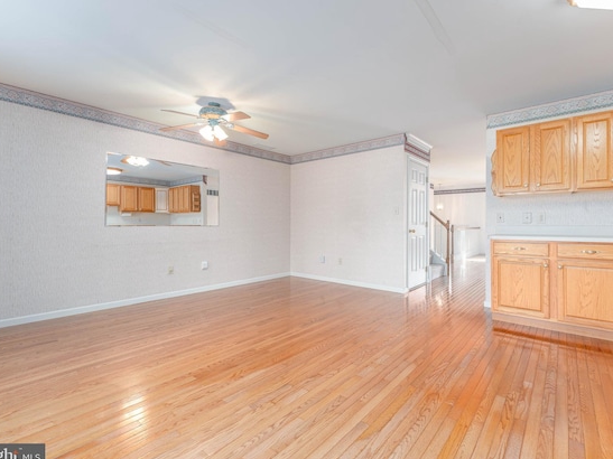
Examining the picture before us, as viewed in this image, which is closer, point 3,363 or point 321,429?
point 321,429

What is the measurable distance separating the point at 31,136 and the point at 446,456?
4799 mm

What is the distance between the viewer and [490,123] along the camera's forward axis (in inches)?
150

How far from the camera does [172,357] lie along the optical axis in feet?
8.59

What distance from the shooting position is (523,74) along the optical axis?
2787mm

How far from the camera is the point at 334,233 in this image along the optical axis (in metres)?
5.78

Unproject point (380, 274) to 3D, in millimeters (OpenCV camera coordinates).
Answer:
(1265, 763, 5081)

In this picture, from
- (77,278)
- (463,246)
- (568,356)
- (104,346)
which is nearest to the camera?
(568,356)

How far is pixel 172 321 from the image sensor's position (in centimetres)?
356

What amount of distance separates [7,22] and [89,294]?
2.89m

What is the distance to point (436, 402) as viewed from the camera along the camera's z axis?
183 cm

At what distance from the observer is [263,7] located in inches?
82.4

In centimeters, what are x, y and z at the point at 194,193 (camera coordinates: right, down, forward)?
(-174, -58, 496)

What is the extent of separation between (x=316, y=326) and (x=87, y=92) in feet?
11.8

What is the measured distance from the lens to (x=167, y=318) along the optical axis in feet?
12.1

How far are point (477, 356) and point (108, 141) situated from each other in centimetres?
485

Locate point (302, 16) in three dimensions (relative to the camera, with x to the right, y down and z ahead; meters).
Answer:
(-0.02, -1.50, 2.16)

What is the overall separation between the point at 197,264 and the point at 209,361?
8.84ft

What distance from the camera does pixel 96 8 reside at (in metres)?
2.18

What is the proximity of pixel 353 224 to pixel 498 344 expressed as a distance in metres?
3.14

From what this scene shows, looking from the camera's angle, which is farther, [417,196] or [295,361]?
[417,196]

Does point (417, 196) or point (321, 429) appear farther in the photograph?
point (417, 196)

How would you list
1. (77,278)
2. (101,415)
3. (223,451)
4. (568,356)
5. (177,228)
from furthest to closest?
(177,228)
(77,278)
(568,356)
(101,415)
(223,451)
